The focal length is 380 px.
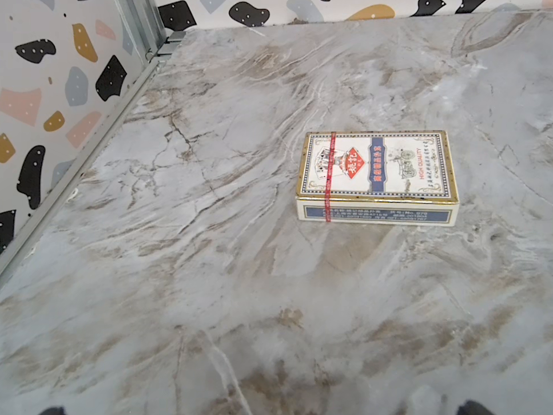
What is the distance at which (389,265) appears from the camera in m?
0.208

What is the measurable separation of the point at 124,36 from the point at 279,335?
0.409m

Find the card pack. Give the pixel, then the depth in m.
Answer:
(376,173), 0.228 m

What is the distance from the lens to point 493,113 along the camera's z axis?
0.898 ft

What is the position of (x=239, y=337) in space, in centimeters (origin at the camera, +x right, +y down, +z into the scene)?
(-1.9, 6.1, 19.4)

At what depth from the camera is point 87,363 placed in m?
0.197

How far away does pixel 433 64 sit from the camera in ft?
1.063

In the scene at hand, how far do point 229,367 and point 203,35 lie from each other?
36.5cm

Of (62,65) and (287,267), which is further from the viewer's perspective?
(62,65)

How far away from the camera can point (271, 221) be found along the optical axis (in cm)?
24.0

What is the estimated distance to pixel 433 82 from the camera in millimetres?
307

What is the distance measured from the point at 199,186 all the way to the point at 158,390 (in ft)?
0.426

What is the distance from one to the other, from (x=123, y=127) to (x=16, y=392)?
0.694 feet

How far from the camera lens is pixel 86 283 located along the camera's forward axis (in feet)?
0.759

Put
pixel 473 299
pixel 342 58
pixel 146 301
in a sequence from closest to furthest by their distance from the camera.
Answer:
1. pixel 473 299
2. pixel 146 301
3. pixel 342 58

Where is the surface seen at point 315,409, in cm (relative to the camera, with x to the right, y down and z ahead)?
(1.6, 8.2, 16.8)

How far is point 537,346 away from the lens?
0.172 m
